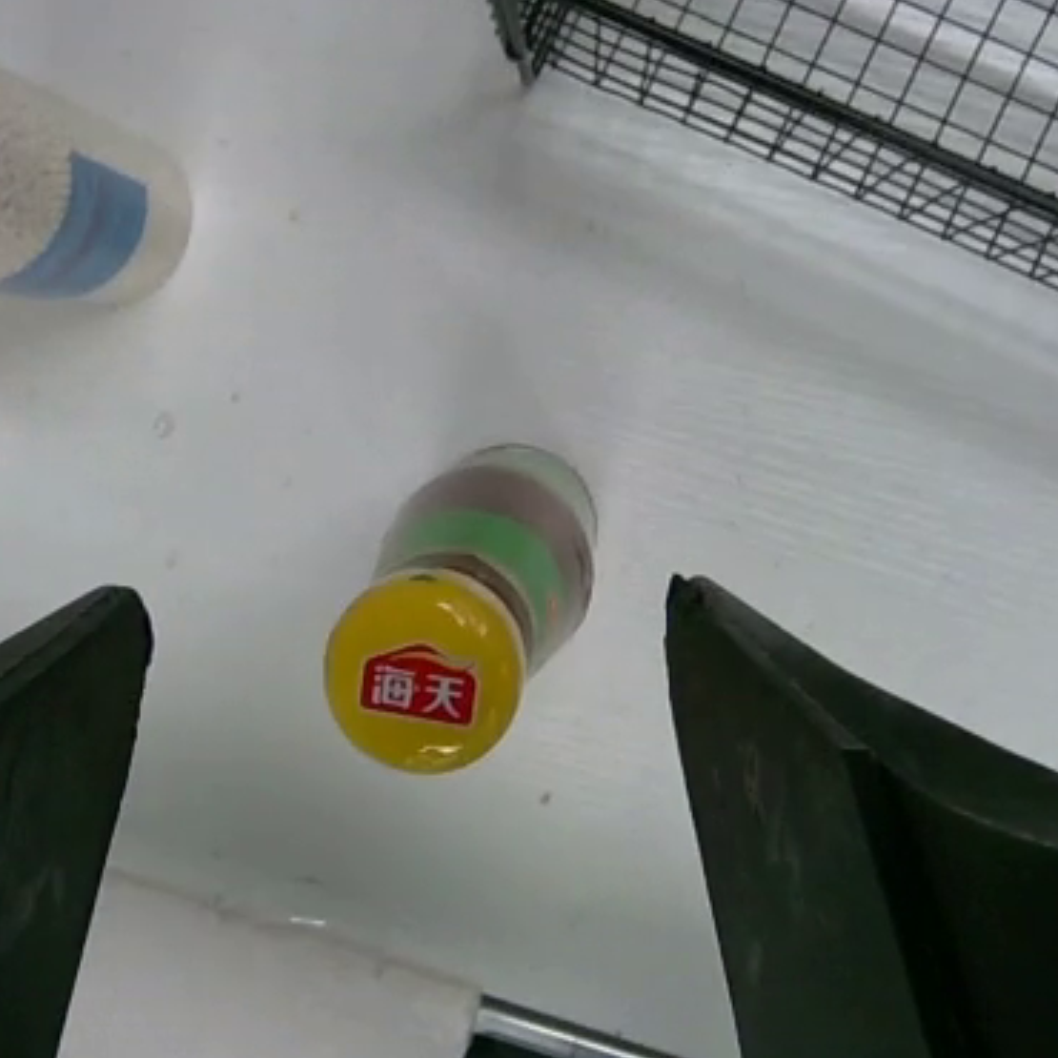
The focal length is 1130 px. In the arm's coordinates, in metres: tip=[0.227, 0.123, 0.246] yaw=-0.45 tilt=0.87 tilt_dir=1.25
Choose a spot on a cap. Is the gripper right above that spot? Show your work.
Cap: pixel (421, 661)
Where the gripper would land: (446, 570)
Offset right in the picture ≈ -0.004 m
Offset up in the picture ≈ -0.014 m
Picture right, in the arm's axes = (cos(yaw), sin(yaw)) = (cos(-0.45), sin(-0.45)) = (0.900, -0.435)
Picture up, in the arm's axes = (-sin(yaw), cos(yaw)) = (0.435, 0.900)
Move = offset right · picture right + offset up · picture up = -0.004 · (0.900, -0.435) + (-0.014) · (0.435, 0.900) = (-0.010, -0.011) m
Target = tip + move = (0.227, 0.123) + (-0.010, -0.011) = (0.217, 0.112) m
Distance to move = √((-0.010)² + (-0.011)²) = 0.015 m
Lined up (within 0.02 m)? 0.015 < 0.02, so yes
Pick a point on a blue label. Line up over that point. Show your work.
Blue label: pixel (98, 235)
Where the gripper would land: (446, 570)
Offset right in the picture ≈ -0.113 m
Offset up in the picture ≈ 0.078 m
Picture right, in the arm's axes = (cos(yaw), sin(yaw)) = (cos(-0.45), sin(-0.45)) = (0.900, -0.435)
Picture up, in the arm's axes = (-sin(yaw), cos(yaw)) = (0.435, 0.900)
Move = offset right · picture right + offset up · picture up = -0.113 · (0.900, -0.435) + 0.078 · (0.435, 0.900) = (-0.068, 0.119) m
Target = tip + move = (0.227, 0.123) + (-0.068, 0.119) = (0.159, 0.242) m
Distance to move = √((-0.068)² + 0.119²) = 0.137 m
Already lined up (within 0.02 m)? 0.137 ≥ 0.02, so no
